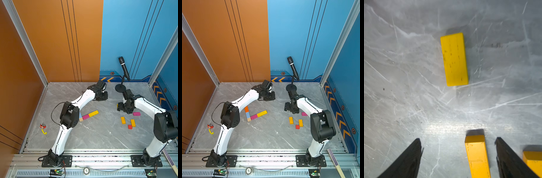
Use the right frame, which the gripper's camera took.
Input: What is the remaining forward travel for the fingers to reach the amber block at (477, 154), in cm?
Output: In the pointing direction, the distance still to close between the jaws and the amber block at (477, 154) is 2.8 cm.
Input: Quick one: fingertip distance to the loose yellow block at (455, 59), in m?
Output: The gap between the jaw tips and the loose yellow block at (455, 59) is about 0.089 m.
